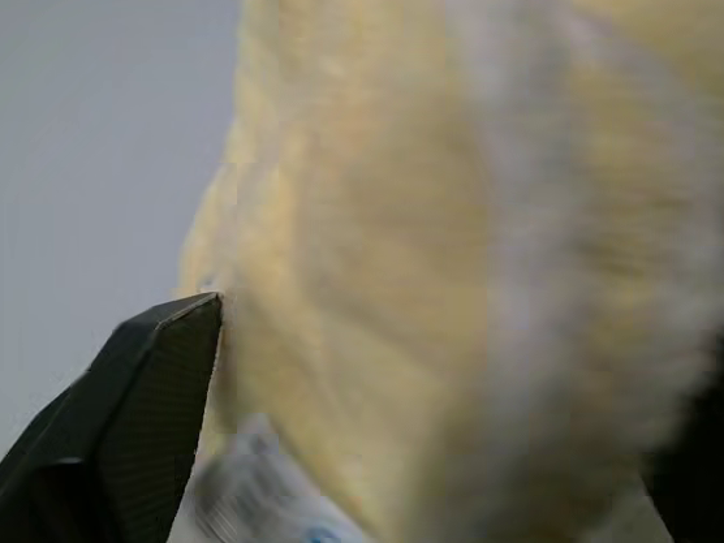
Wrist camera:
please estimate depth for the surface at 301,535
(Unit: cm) 8.3 centimetres
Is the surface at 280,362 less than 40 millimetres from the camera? No
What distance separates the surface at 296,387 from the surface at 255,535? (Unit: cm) 2.8 centimetres
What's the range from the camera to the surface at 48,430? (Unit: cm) 6.2 centimetres
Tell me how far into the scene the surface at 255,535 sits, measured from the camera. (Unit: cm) 8.9 centimetres
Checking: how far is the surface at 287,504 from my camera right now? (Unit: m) 0.085 metres
